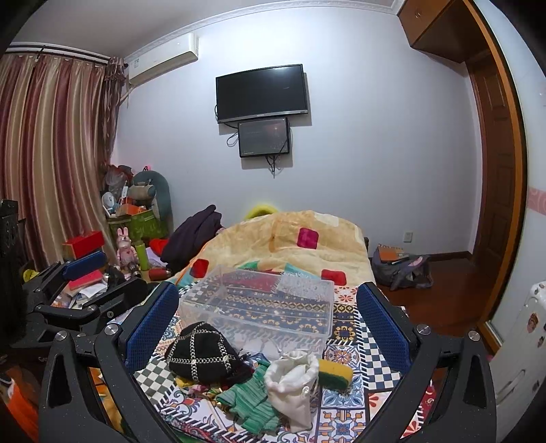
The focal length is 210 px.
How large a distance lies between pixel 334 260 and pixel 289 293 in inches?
15.26

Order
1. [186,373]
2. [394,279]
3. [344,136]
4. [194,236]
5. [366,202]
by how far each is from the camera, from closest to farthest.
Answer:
[186,373]
[194,236]
[394,279]
[344,136]
[366,202]

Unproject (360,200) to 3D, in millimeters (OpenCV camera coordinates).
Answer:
(759, -204, 1593)

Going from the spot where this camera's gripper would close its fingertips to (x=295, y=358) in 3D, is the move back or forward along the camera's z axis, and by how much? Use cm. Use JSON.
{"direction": "forward", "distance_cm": 10.6}

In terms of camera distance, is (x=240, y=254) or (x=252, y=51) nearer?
(x=240, y=254)

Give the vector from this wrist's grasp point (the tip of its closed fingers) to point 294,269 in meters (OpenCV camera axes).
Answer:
(0.086, 0.102, 0.526)

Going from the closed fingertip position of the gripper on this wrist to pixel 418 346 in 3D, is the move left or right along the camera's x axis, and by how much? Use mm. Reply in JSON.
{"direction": "right", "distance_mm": 58}

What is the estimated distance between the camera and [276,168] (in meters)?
1.653

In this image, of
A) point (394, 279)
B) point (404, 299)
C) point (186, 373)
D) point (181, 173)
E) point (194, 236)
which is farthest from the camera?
point (181, 173)

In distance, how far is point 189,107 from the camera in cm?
162.3

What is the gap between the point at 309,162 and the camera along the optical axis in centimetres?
158.7

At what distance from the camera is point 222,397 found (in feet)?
0.595

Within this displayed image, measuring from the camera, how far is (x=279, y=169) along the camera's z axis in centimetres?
165.3

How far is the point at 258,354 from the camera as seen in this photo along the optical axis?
12.15 inches

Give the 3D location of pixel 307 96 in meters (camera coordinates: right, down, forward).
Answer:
(0.320, -1.026, 1.425)

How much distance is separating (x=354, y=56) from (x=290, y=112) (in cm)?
82.4

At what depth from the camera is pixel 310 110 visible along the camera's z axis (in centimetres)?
146.1

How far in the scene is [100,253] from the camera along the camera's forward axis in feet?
0.592

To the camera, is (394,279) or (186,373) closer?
(186,373)

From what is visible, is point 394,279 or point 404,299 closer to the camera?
point 404,299

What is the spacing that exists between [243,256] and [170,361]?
62.3 centimetres

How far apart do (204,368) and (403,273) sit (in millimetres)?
1464

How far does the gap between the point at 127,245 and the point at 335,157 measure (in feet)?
5.243

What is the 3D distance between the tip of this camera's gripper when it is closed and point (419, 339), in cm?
9.3

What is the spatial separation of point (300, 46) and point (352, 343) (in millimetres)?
1996

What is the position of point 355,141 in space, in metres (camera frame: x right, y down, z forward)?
(0.693, -0.664, 1.463)

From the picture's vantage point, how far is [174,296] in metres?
0.104
